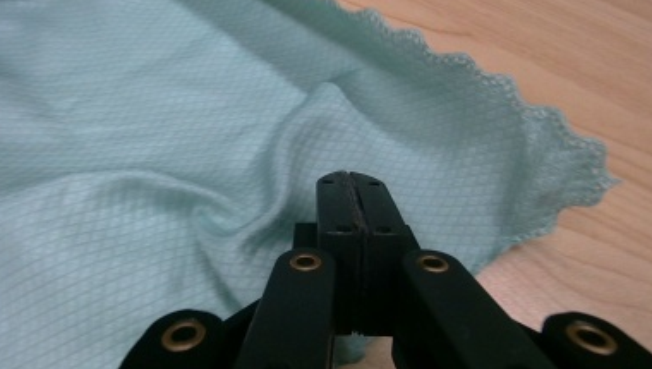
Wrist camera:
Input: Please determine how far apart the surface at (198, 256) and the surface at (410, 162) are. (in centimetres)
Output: 6.3 centimetres
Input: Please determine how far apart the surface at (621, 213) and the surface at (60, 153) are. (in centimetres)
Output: 18.3 centimetres
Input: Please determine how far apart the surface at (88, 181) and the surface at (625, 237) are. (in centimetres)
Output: 15.4 centimetres
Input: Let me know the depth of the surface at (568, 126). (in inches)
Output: 5.2 inches
